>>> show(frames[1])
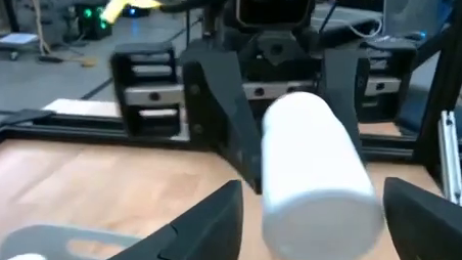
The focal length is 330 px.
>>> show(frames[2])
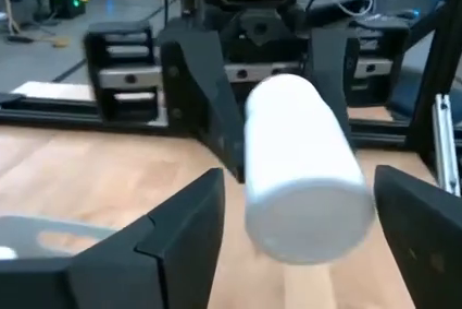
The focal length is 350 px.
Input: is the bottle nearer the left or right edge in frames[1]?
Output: right
